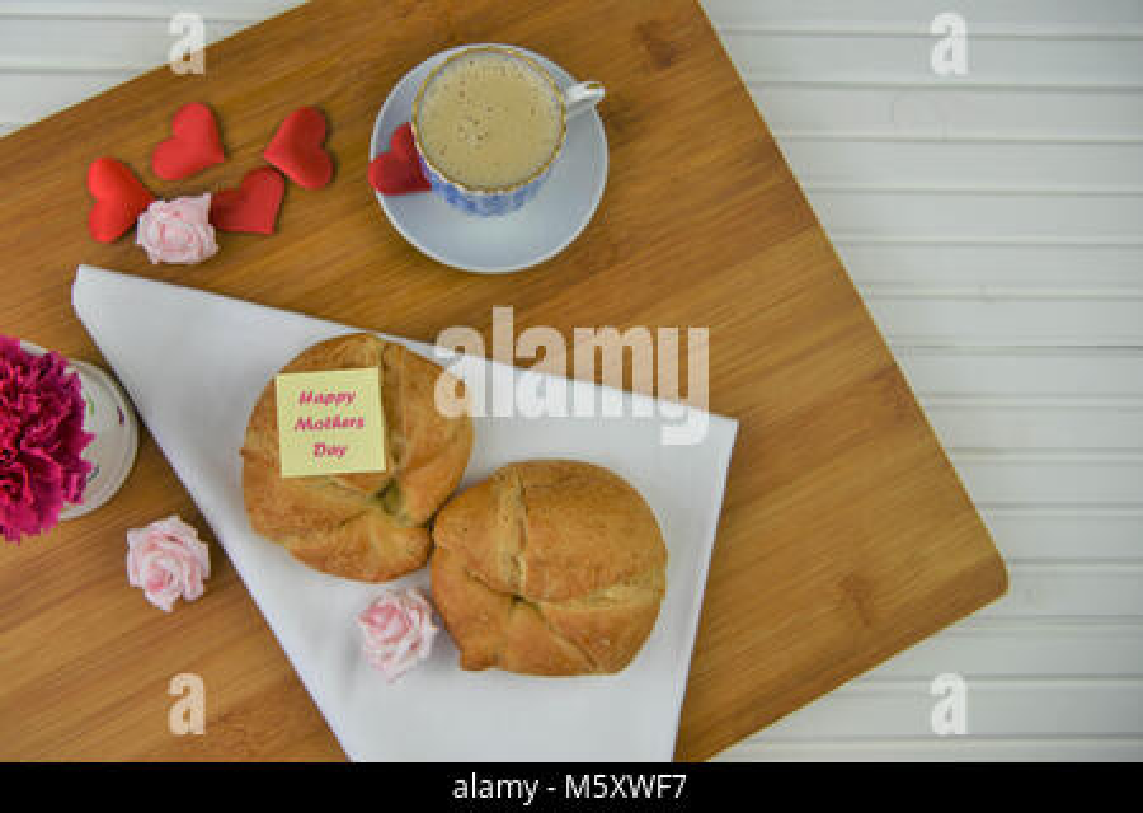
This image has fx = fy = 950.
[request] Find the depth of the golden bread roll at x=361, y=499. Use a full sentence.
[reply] Relative to the camera, the golden bread roll at x=361, y=499 sits at a depth of 19.6 inches.
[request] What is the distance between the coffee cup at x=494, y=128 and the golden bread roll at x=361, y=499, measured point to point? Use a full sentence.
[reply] Taking depth into account, the coffee cup at x=494, y=128 and the golden bread roll at x=361, y=499 are 8.3 inches apart.
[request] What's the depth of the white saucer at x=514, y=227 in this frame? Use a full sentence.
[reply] The range from the camera to the white saucer at x=514, y=227 is 21.5 inches.
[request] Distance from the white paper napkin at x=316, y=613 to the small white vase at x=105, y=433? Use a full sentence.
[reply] Measured point to point, the small white vase at x=105, y=433 and the white paper napkin at x=316, y=613 are 5.9 inches apart.
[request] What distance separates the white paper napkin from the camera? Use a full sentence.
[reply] The image puts the white paper napkin at a depth of 20.5 inches.
